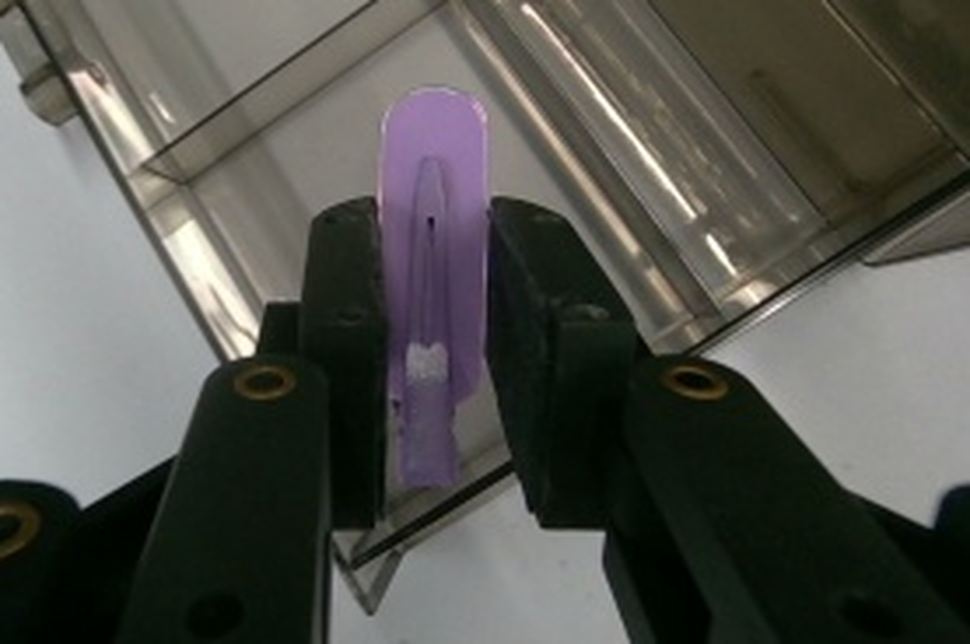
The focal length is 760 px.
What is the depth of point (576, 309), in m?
0.074
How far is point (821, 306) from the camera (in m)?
0.126
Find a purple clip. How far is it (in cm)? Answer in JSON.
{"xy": [432, 152], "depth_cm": 9.1}
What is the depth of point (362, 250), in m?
0.088
